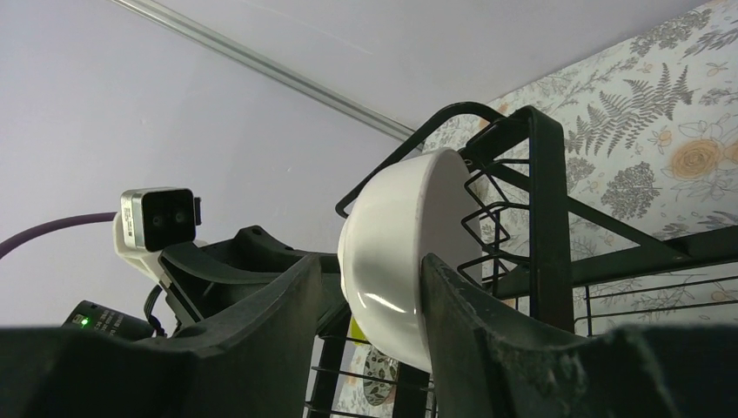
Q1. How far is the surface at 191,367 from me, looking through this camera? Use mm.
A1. The surface at 191,367 lies at roughly 48 millimetres from the camera.

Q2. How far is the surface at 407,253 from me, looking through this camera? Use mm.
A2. The surface at 407,253 lies at roughly 144 millimetres from the camera.

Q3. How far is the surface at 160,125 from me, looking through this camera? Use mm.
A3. The surface at 160,125 lies at roughly 762 millimetres from the camera.

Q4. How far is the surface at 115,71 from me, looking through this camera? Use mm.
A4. The surface at 115,71 lies at roughly 737 millimetres from the camera.

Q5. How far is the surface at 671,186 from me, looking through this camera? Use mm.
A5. The surface at 671,186 lies at roughly 347 millimetres from the camera.

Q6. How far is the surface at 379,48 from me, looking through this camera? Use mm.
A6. The surface at 379,48 lies at roughly 657 millimetres from the camera.

